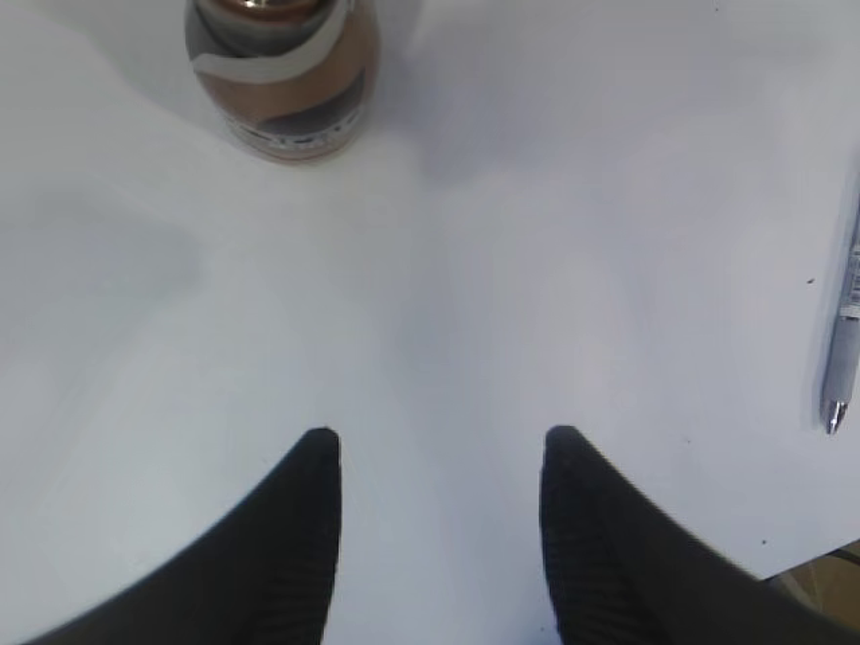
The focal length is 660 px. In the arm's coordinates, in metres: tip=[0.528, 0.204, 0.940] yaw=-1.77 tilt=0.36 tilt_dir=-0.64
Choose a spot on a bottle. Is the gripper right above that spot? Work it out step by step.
Bottle: pixel (288, 67)
Going straight down, the gripper lands at: (377, 356)
Gap right in the picture ~ -0.031 m
Gap up in the picture ~ 0.089 m
Picture right, in the arm's axes = (cos(yaw), sin(yaw)) = (cos(-1.77), sin(-1.77)) = (-0.198, -0.980)
Picture up, in the arm's axes = (-sin(yaw), cos(yaw)) = (0.980, -0.198)
Move = gap right * picture right + gap up * picture up = -0.031 * (-0.198, -0.980) + 0.089 * (0.980, -0.198) = (0.093, 0.013) m
Goal = tip + move = (0.528, 0.204) + (0.093, 0.013) = (0.621, 0.217) m
Length of the move = sqrt(0.093**2 + 0.013**2) = 0.094 m
Lined up (within 0.02 m)? 0.094 >= 0.02, so no
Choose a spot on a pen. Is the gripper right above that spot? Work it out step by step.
Pen: pixel (835, 375)
Going straight down, the gripper lands at: (377, 356)
Gap right in the picture ~ 0.213 m
Gap up in the picture ~ -0.011 m
Picture right, in the arm's axes = (cos(yaw), sin(yaw)) = (cos(-1.77), sin(-1.77)) = (-0.198, -0.980)
Picture up, in the arm's axes = (-sin(yaw), cos(yaw)) = (0.980, -0.198)
Move = gap right * picture right + gap up * picture up = 0.213 * (-0.198, -0.980) + (-0.011) * (0.980, -0.198) = (-0.053, -0.207) m
Goal = tip + move = (0.528, 0.204) + (-0.053, -0.207) = (0.475, -0.003) m
Length of the move = sqrt((-0.053)**2 + (-0.207)**2) = 0.214 m
Lined up (within 0.02 m)? 0.214 >= 0.02, so no
